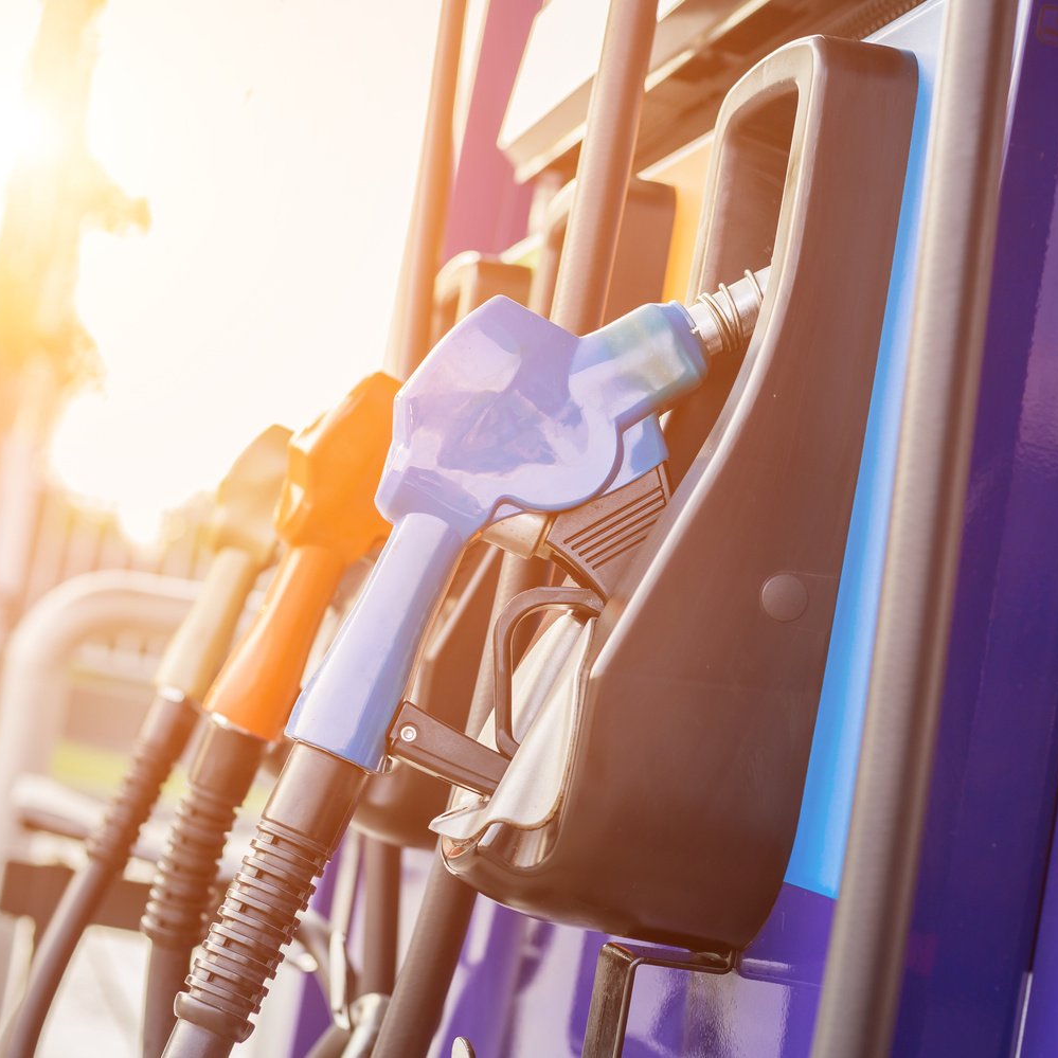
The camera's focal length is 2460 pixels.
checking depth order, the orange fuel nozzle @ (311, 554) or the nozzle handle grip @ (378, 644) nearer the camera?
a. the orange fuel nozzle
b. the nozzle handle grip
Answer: b
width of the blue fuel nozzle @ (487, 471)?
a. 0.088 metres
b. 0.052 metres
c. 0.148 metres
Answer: a
